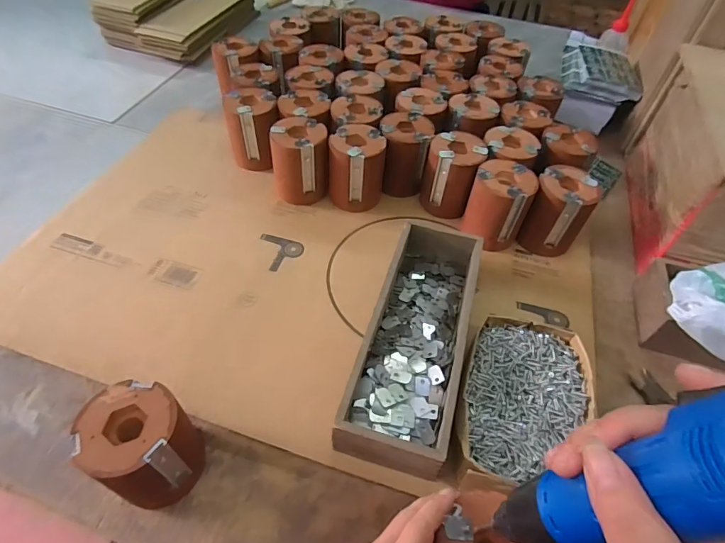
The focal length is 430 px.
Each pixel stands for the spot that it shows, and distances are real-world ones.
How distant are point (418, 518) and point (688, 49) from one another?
72.7 cm

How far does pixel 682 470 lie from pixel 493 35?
0.872 m

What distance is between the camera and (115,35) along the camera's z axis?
87.0 centimetres

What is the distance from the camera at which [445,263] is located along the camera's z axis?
561mm

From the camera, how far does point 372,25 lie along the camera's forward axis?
0.834 meters

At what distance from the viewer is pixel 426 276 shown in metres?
0.549

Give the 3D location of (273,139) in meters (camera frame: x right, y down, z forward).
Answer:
(-0.121, -0.180, 0.584)

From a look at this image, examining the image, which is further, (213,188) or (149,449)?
(213,188)

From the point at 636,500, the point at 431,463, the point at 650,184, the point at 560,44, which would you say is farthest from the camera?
the point at 560,44

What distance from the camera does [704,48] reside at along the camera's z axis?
610 millimetres

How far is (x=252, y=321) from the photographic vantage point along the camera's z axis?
1.672ft

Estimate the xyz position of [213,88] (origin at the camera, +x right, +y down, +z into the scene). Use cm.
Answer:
(-29.5, -36.2, 85.3)

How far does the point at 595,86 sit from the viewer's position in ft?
2.493

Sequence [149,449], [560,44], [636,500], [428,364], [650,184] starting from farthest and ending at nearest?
[560,44], [650,184], [428,364], [149,449], [636,500]

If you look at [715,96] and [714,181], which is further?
[715,96]

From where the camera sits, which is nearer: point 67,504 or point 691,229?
point 67,504

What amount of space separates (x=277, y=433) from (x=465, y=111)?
52.2cm

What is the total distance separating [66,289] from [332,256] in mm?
323

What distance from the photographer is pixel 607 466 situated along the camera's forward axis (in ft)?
0.559

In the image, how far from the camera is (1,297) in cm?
49.7

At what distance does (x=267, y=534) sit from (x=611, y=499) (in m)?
0.319

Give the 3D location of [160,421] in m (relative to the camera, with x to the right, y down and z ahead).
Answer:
(-0.162, 0.120, 0.346)

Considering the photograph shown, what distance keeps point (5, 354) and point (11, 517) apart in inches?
10.55
